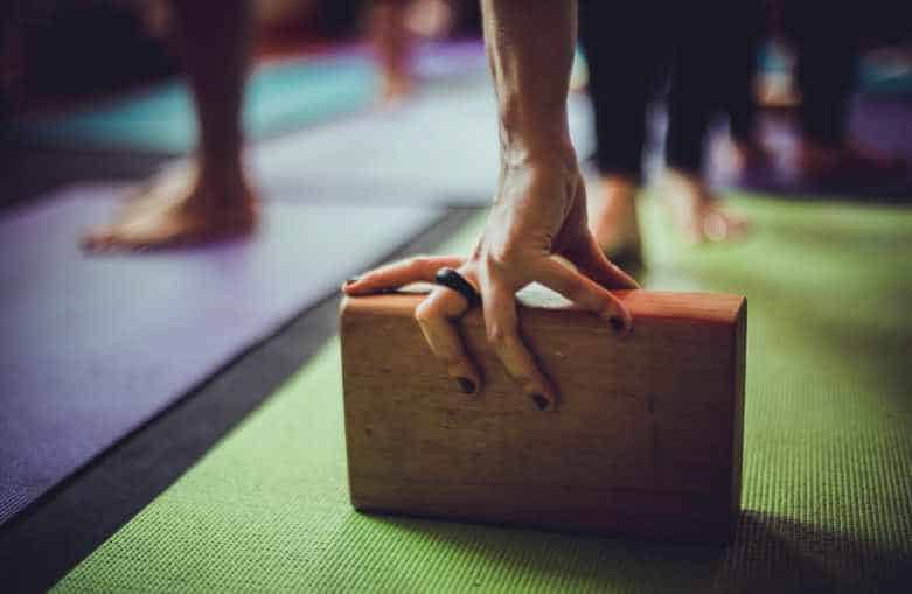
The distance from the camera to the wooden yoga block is 819 mm.
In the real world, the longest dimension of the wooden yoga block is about 220 mm.
